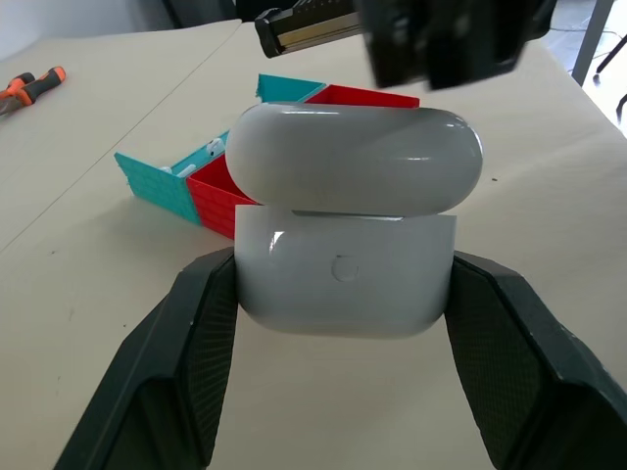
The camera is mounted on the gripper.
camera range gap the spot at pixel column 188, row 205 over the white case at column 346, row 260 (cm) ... 18
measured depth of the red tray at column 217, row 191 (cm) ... 23
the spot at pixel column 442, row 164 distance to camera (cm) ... 8
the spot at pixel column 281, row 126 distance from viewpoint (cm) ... 8
